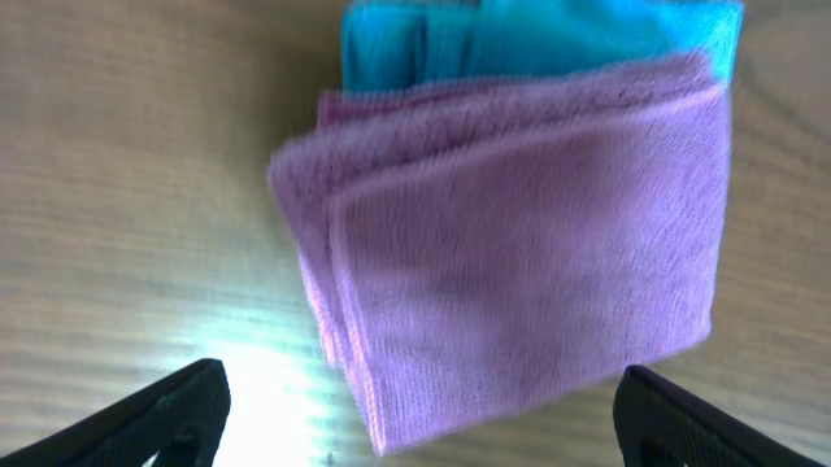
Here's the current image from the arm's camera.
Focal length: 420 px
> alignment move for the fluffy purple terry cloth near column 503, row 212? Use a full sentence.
Before approaching the fluffy purple terry cloth near column 503, row 212, the arm must first move 2.8 centimetres to the right and 1.9 centimetres up.
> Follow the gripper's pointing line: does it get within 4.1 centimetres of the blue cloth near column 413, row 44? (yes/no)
No
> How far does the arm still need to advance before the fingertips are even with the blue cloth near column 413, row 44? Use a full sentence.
Along the tool axis, the blue cloth near column 413, row 44 sits beyond the tool tip by 9.2 centimetres.
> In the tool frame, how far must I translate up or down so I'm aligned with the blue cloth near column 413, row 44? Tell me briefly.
Move the gripper 6.7 centimetres up.
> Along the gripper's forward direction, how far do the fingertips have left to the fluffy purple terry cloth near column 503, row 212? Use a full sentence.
Measured along the approach axis, the fingertips are short of the fluffy purple terry cloth near column 503, row 212 by 5.4 centimetres.
